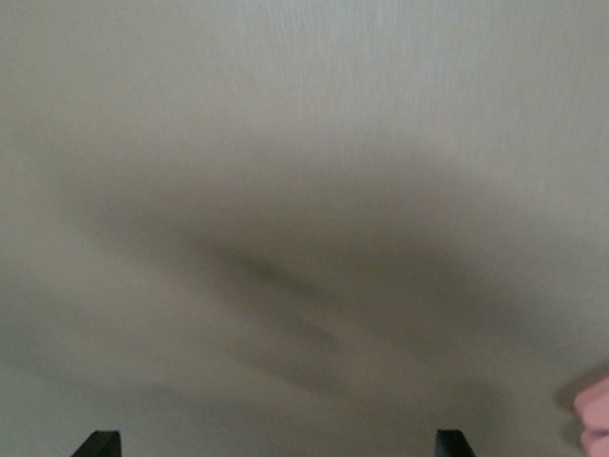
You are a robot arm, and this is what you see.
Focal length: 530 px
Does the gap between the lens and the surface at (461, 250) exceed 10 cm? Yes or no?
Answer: yes
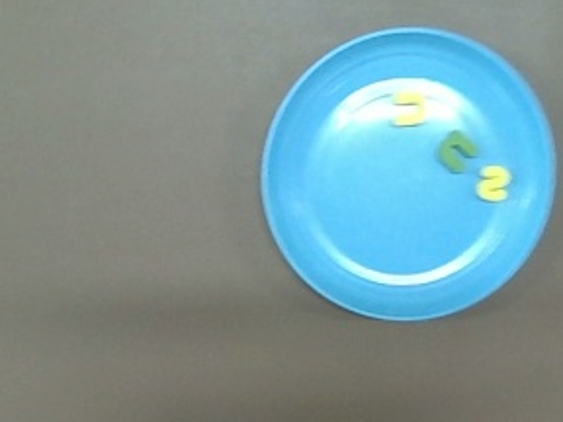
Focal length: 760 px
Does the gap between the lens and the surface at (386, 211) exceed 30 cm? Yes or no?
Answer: yes
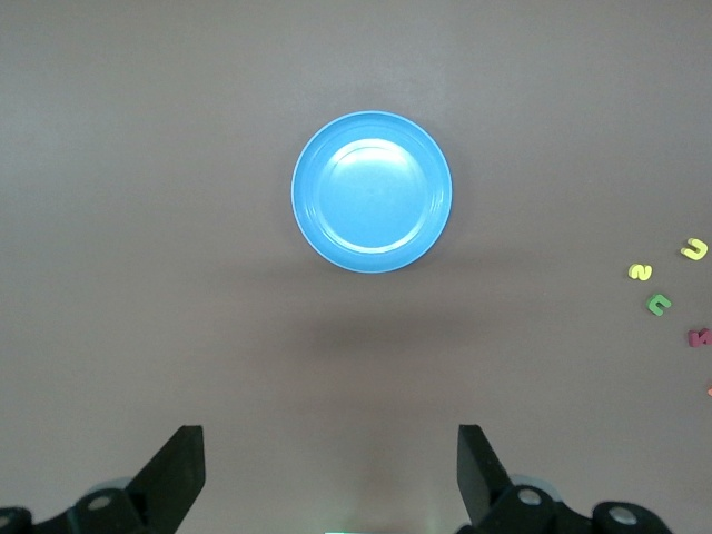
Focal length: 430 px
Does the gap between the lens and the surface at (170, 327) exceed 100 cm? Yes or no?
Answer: no
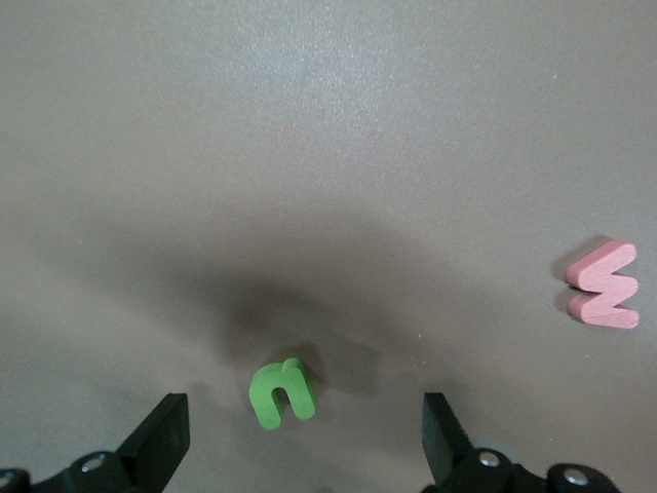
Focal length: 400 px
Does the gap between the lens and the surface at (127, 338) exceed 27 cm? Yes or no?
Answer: no
